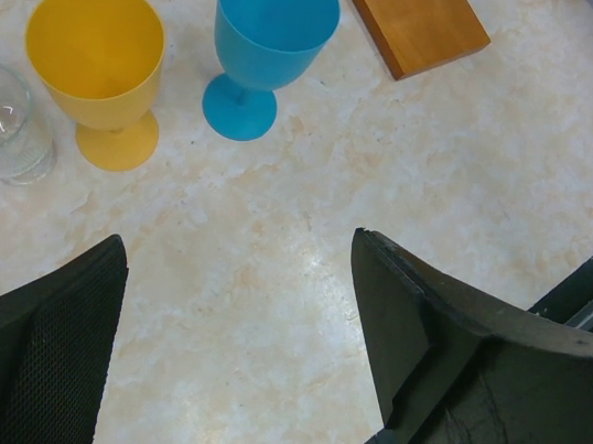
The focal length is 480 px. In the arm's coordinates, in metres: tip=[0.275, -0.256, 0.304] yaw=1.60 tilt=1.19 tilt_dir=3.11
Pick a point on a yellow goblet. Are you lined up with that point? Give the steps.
Yellow goblet: at (95, 35)
Where the gripper would land if lowered vertically: (192, 305)
Error right in the picture ≈ -0.083 m
Error up in the picture ≈ 0.174 m
Picture right, in the arm's axes = (cos(yaw), sin(yaw)) = (cos(1.60), sin(1.60)) = (-0.029, 1.000)
Picture up, in the arm's axes = (-sin(yaw), cos(yaw)) = (-1.000, -0.029)
Move = error right * picture right + error up * picture up = -0.083 * (-0.029, 1.000) + 0.174 * (-1.000, -0.029) = (-0.172, -0.088) m
Goal = tip + move = (0.275, -0.256) + (-0.172, -0.088) = (0.103, -0.344) m
Length of the move = sqrt((-0.172)^2 + (-0.088)^2) = 0.193 m
Lined up (within 0.02 m)? 0.193 >= 0.02, so no
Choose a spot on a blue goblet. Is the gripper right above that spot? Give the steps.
Blue goblet: at (277, 19)
Where the gripper would land if lowered vertically: (192, 305)
Error right in the picture ≈ 0.052 m
Error up in the picture ≈ 0.218 m
Picture right, in the arm's axes = (cos(yaw), sin(yaw)) = (cos(1.60), sin(1.60)) = (-0.029, 1.000)
Picture up, in the arm's axes = (-sin(yaw), cos(yaw)) = (-1.000, -0.029)
Move = error right * picture right + error up * picture up = 0.052 * (-0.029, 1.000) + 0.218 * (-1.000, -0.029) = (-0.220, 0.046) m
Goal = tip + move = (0.275, -0.256) + (-0.220, 0.046) = (0.055, -0.210) m
Length of the move = sqrt((-0.220)^2 + 0.046^2) = 0.225 m
Lined up (within 0.02 m)? 0.225 >= 0.02, so no
